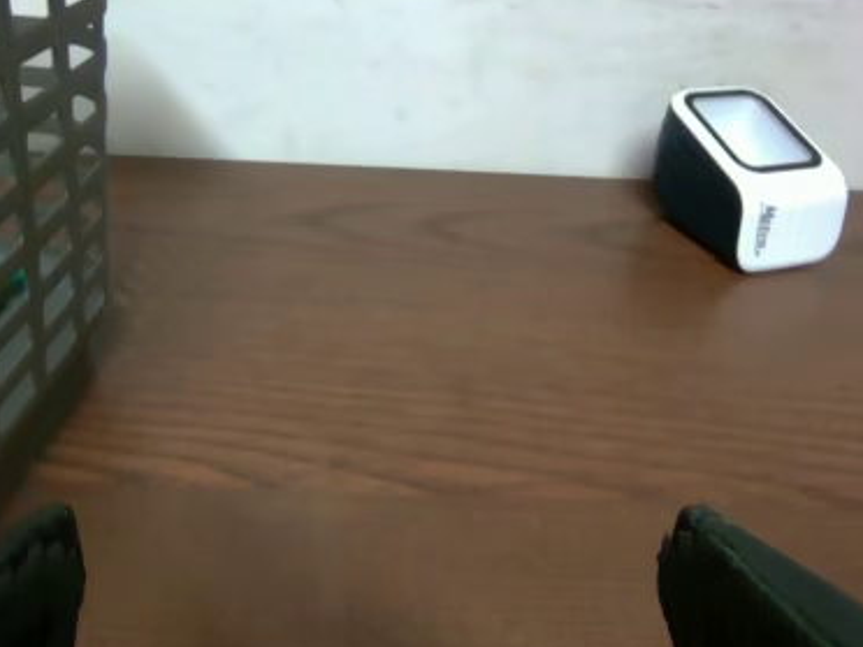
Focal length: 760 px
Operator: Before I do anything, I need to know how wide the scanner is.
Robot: around 14.4 centimeters
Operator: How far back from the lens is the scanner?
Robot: around 46.4 centimeters
